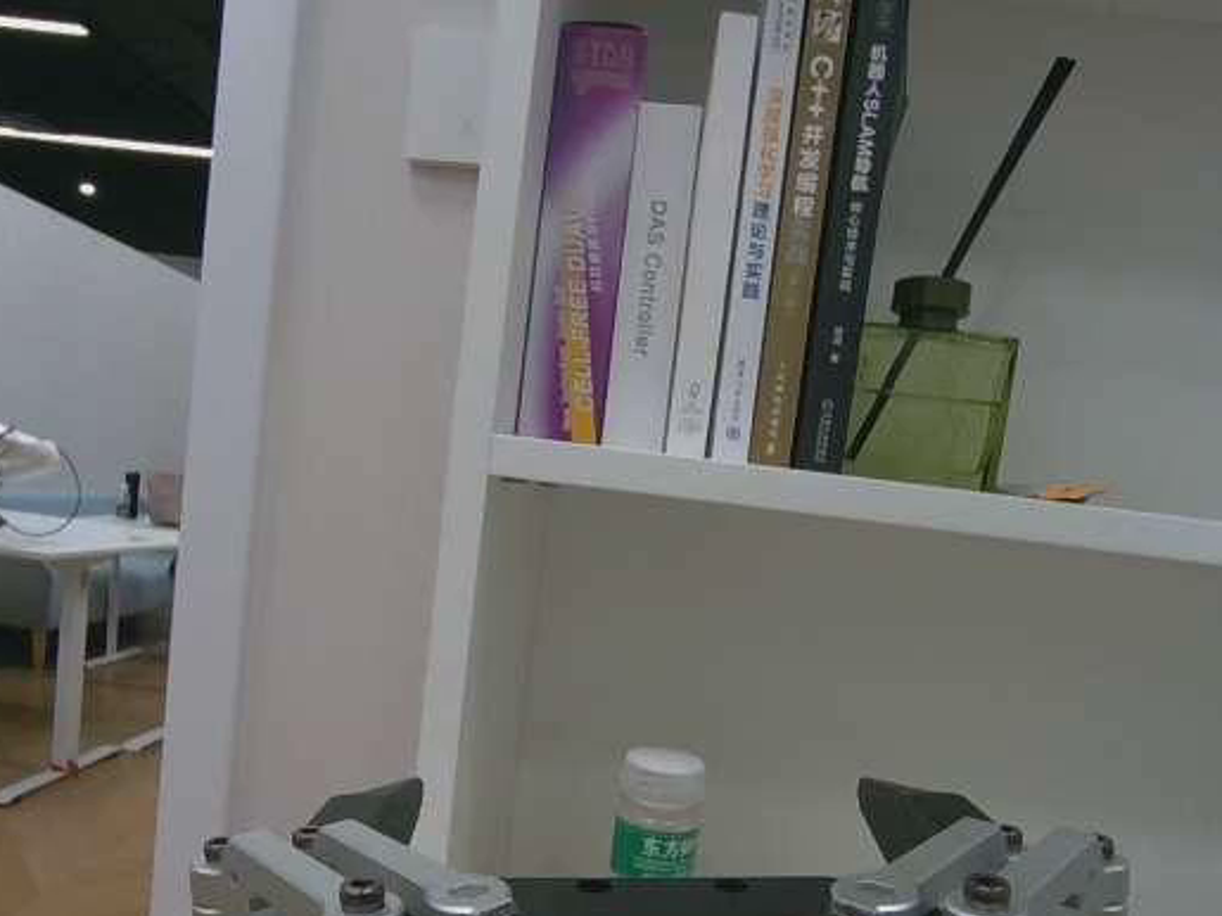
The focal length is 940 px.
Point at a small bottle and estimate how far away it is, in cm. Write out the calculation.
Location: (663, 784)
Endpoints: (618, 810), (701, 819)
Size in the image = √((701 − 618)² + (819 − 810)²) = 83 px
True size ≈ 4.0 cm
Depth = focal length × true size ÷ size in the image = 940 × 4.0 ÷ 83 = 45.3 cm
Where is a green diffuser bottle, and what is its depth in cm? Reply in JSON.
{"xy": [931, 421], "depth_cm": 50.5}
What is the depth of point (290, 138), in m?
0.642
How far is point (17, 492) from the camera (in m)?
3.291
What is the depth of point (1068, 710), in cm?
63.7
